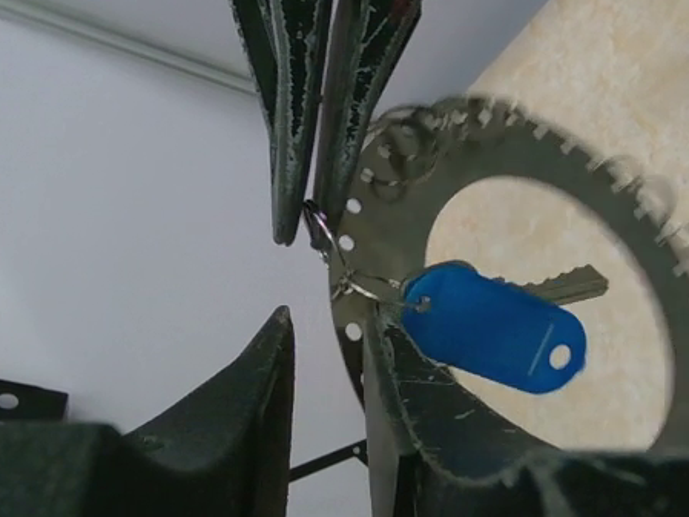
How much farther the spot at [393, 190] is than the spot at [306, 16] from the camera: 0.04 m.
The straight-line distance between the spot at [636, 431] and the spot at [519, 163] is 0.46 m.
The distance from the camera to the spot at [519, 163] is 0.17 m.
